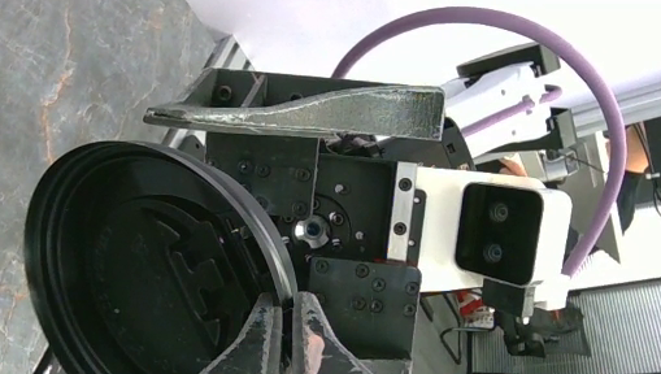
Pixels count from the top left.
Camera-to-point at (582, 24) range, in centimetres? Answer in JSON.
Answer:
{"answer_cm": 71.4}
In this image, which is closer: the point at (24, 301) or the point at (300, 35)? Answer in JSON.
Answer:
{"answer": "point at (24, 301)"}
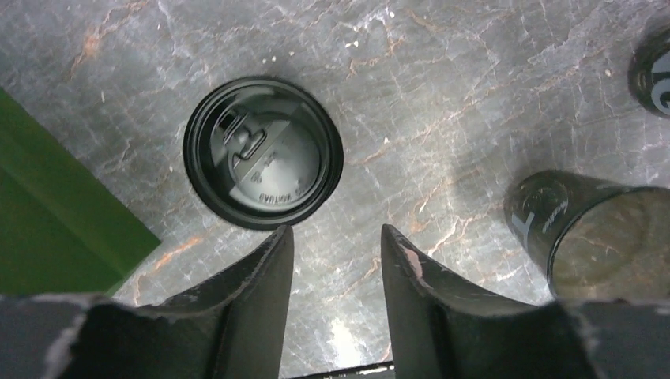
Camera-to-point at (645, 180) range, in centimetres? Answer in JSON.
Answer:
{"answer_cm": 27.4}
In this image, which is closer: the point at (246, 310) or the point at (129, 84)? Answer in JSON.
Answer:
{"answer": "point at (246, 310)"}
